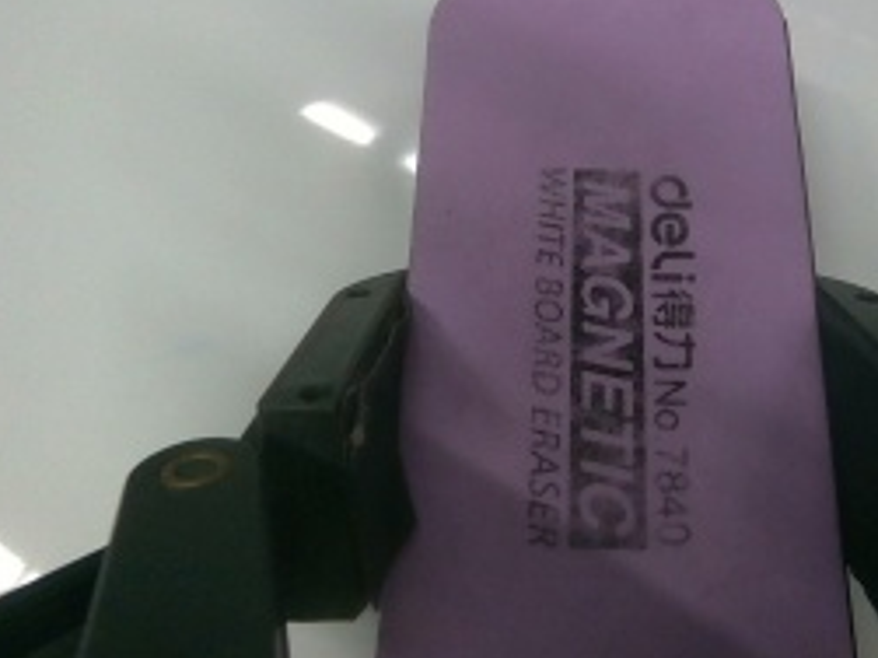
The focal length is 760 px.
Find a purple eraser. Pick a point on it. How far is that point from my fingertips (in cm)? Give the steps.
Where the fingertips would meet: at (587, 338), depth ≈ 11.2 cm
Purple eraser: at (617, 582), depth ≈ 7.4 cm
Ahead = object depth − fingertip depth = 7.4 − 11.2 = -3.8 cm
Right of the fingertips ≈ 0.0 cm
Down from the fingertips ≈ 2.2 cm
Distance = √(ahead² + right² + down²) = √((-3.8)² + 0.0² + 2.2²) = 4.4 cm
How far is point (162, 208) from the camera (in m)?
0.132
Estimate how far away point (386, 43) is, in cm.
14.1
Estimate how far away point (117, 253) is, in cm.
12.9
